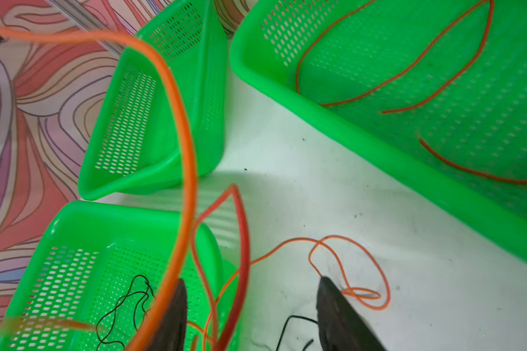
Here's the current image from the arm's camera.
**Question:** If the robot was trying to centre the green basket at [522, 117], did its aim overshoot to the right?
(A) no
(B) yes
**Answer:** (A) no

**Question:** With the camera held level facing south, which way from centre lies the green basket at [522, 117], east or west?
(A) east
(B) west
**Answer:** (B) west

